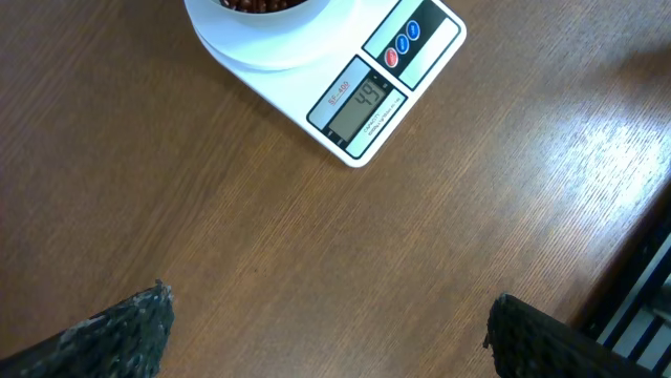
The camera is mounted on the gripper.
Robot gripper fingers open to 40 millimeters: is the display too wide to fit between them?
No.
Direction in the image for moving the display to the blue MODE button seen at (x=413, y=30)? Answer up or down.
up
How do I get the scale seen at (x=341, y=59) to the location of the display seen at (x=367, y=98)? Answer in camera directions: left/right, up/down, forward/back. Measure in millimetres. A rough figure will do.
right: 22, down: 31 and forward: 3
